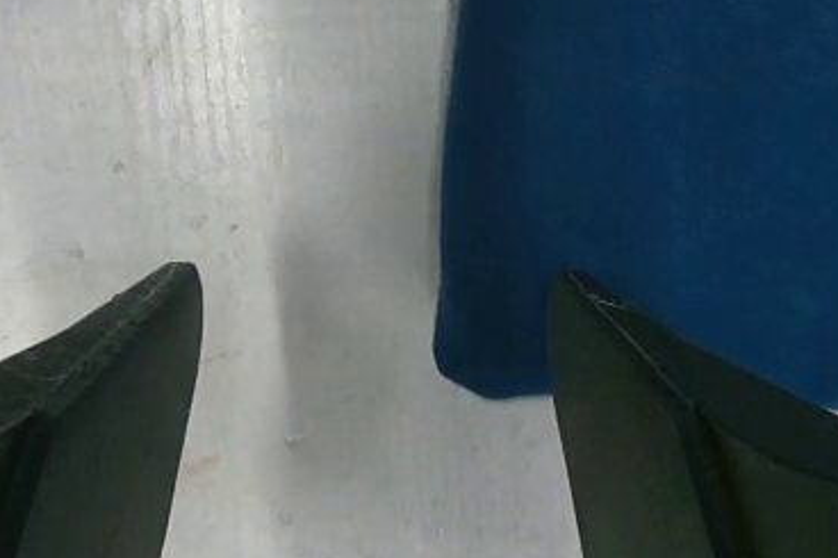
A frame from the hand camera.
Depth reading at the blue cloth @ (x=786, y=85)?
(A) 6.5 inches
(B) 12.9 inches
A
How far laterally do the gripper fingers have to travel to be aligned with the blue cloth?
(A) right 3.0 inches
(B) left 3.0 inches
A
